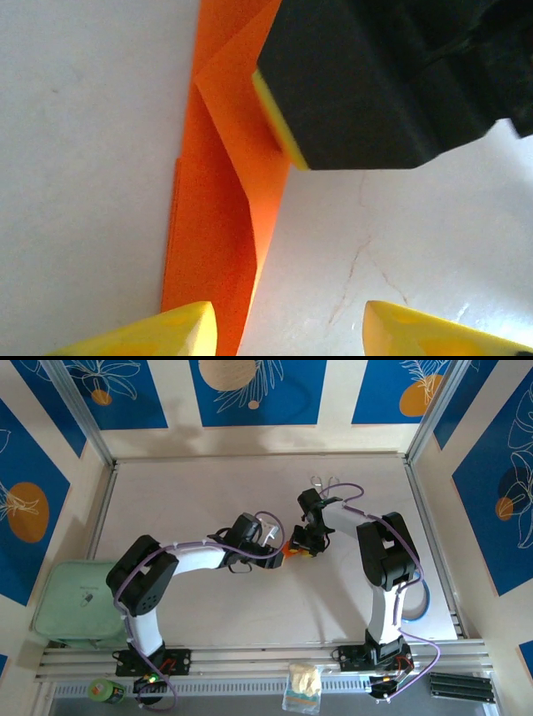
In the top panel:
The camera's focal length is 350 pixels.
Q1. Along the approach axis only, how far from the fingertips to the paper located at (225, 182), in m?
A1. 0.051

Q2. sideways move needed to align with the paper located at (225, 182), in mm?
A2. left by 24

